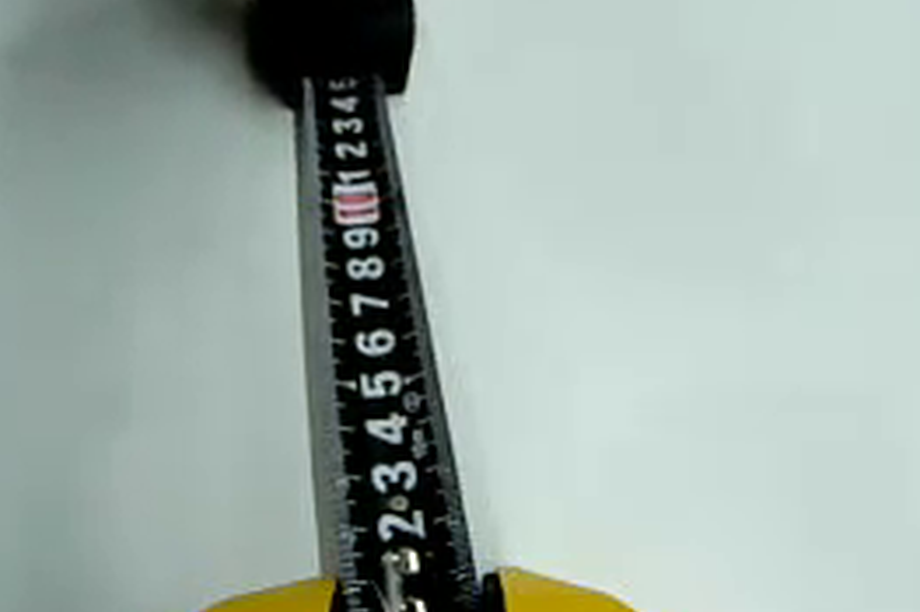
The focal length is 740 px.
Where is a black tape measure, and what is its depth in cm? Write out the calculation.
Position in the image: (376, 386)
Opposite edges: (312, 379), (432, 355)
Size in the image = sqrt((432 - 312)**2 + (379 - 355)**2) = 122 px
Actual size ~ 2.5 cm
Distance from the camera = focal length * actual size / size in the image = 740 * 2.5 / 122 = 15.2 cm
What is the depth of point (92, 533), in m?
0.14
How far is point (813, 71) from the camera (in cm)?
22.7
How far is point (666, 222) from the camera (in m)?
0.18
